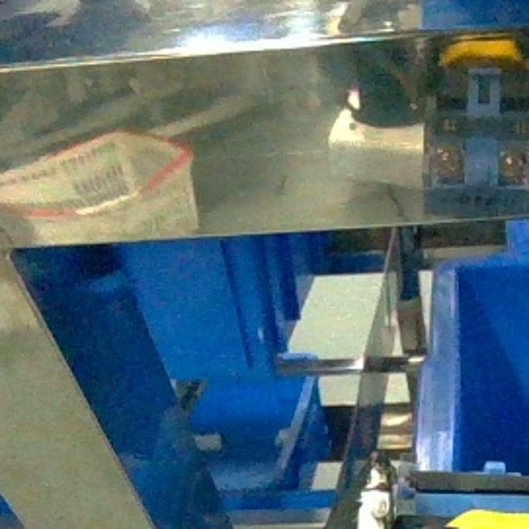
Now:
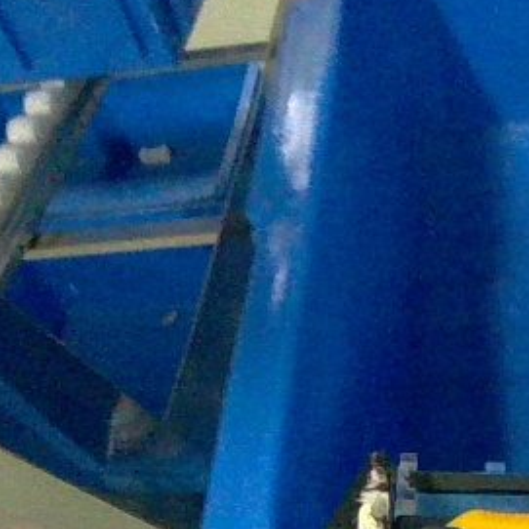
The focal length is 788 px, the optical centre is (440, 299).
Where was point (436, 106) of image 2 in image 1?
[501, 429]
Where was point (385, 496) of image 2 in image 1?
on the gripper
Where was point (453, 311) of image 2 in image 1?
out of view
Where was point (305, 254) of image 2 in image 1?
out of view
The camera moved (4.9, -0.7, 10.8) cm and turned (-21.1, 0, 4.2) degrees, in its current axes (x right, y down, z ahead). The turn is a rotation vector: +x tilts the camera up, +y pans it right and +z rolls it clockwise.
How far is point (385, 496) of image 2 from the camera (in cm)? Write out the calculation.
In image 1: it moves with the camera, so can't triangulate
Estimated depth ≈ 8.2 cm
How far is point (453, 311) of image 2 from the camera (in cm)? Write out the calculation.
In image 1: out of view, so can't triangulate
Estimated depth ≈ 42.9 cm
